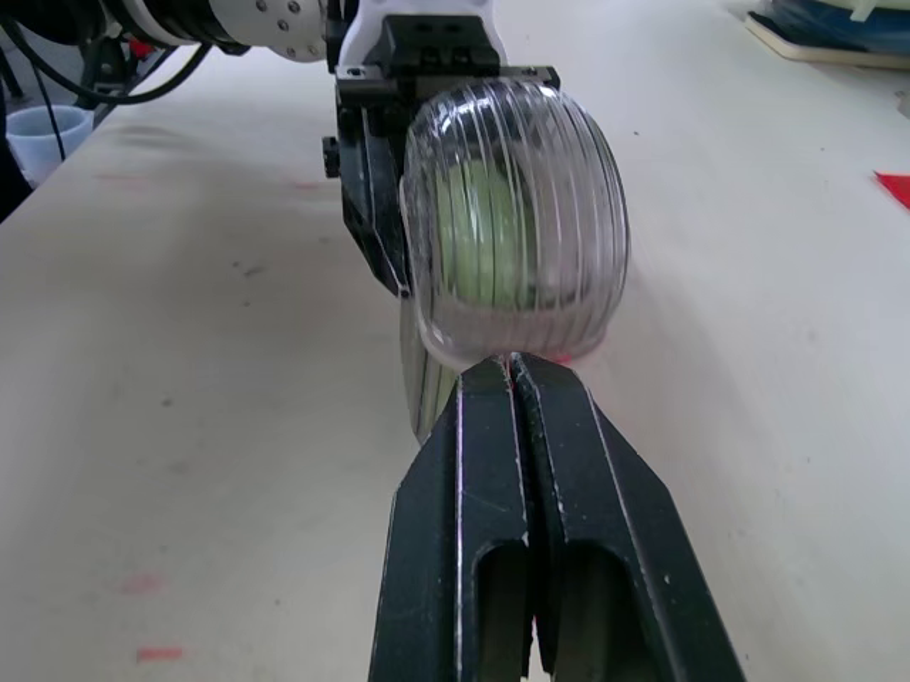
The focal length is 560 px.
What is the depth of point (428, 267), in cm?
12.6
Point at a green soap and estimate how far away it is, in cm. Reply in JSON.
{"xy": [488, 235], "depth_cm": 12.1}
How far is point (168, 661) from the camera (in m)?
0.136
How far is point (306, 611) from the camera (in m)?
0.147
